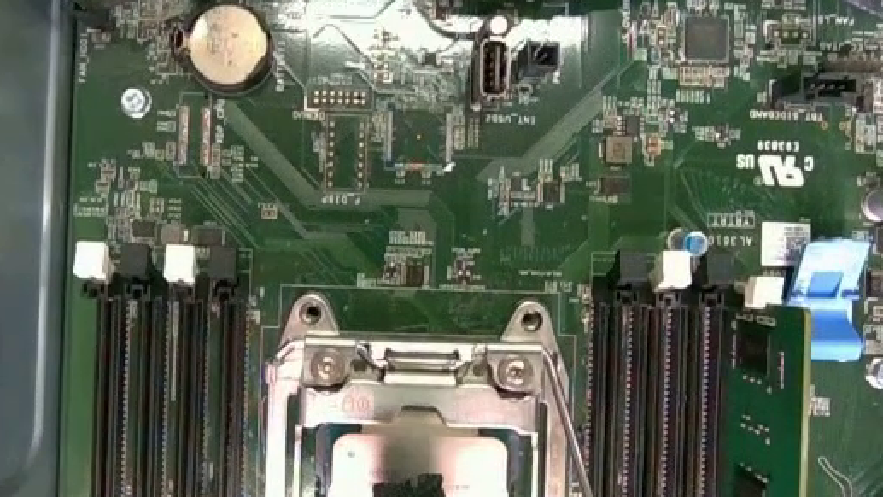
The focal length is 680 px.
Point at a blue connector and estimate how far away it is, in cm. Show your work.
Location: (824, 289)
Edge pixels: (821, 361), (831, 239)
Size in pixels = √((831 − 821)² + (361 − 239)²) = 122 px
Actual size ≈ 3.1 cm
Distance = focal length × actual size ÷ size in pixels = 680 × 3.1 ÷ 122 = 17.3 cm
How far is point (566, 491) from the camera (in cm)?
17.0
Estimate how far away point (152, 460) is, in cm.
16.8
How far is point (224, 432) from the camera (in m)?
0.17
